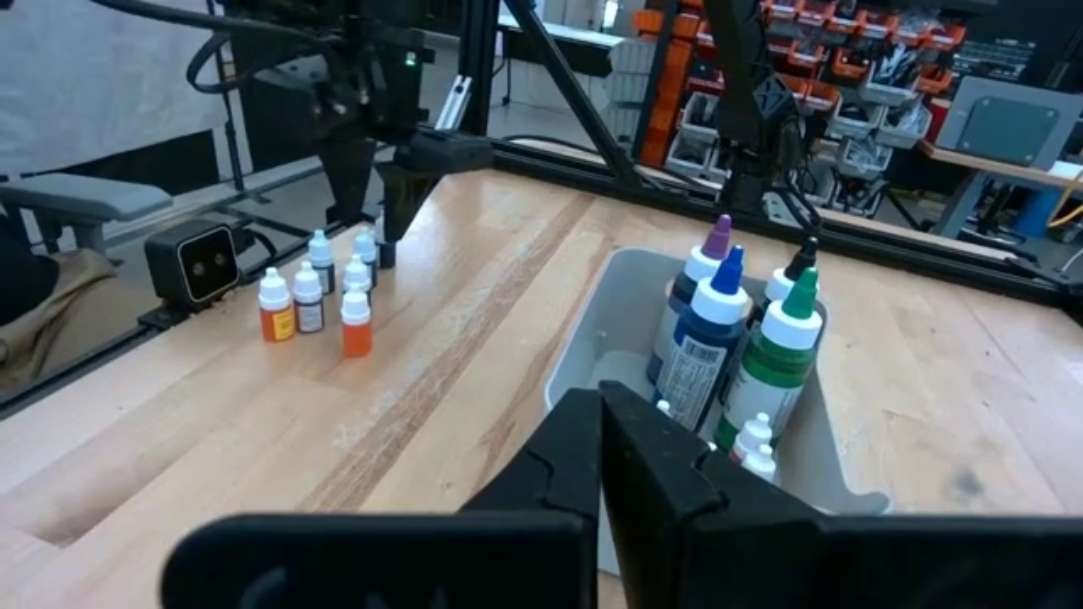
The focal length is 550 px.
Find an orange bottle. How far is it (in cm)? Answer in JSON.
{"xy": [356, 301], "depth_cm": 34.1}
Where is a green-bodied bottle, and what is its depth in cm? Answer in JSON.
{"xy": [780, 352], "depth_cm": 28.5}
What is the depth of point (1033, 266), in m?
0.649
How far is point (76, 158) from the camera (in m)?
1.716
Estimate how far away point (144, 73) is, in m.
1.900
